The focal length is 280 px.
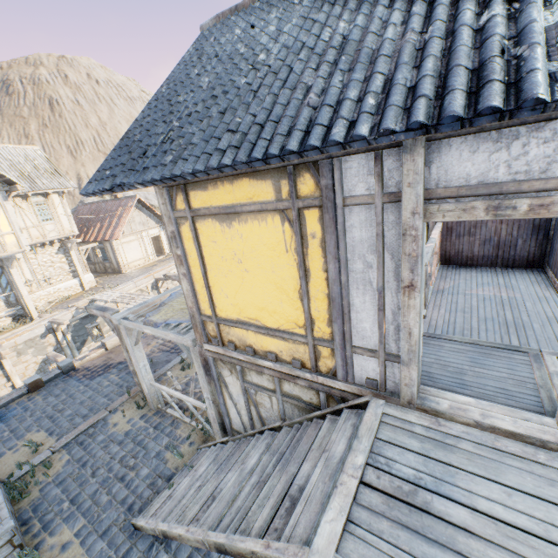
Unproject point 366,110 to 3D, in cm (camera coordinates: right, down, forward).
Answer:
(64, -123, 204)

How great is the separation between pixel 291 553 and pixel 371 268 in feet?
8.27

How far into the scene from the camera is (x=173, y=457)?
6.48 metres

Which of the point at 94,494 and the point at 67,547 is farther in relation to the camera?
the point at 94,494

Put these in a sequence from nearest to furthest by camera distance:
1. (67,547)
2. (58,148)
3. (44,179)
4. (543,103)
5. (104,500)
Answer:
(543,103) < (67,547) < (104,500) < (44,179) < (58,148)

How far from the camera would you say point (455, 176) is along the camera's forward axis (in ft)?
7.48

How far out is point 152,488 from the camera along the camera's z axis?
19.2 ft

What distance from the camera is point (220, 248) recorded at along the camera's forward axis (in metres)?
4.05

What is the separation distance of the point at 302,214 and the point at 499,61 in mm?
1905

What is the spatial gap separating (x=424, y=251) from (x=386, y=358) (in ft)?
4.20

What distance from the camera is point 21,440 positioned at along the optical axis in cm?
762

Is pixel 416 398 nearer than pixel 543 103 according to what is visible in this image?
No

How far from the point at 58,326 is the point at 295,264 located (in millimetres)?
17455

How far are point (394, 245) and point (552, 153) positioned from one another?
1.23 meters

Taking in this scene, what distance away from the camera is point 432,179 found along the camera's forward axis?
7.77ft

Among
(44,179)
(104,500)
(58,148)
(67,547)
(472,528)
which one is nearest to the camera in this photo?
(472,528)

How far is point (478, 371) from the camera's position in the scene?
3713 mm

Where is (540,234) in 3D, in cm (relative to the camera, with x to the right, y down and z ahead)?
(575, -99, 612)

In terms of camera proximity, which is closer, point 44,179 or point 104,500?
point 104,500

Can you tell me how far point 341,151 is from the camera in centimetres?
237

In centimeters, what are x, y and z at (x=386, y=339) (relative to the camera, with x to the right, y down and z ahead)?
(121, 68, 314)

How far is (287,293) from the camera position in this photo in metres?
3.67

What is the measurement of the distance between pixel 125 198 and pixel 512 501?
28.2m
